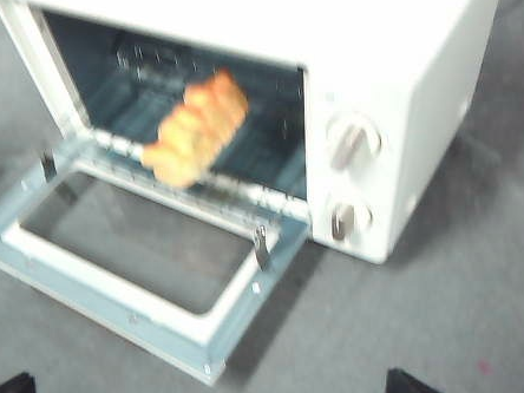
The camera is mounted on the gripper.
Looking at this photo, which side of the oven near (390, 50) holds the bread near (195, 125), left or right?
left
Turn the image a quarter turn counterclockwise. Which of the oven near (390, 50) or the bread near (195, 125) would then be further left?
the oven
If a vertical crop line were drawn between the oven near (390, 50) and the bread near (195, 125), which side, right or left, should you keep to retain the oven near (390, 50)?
right
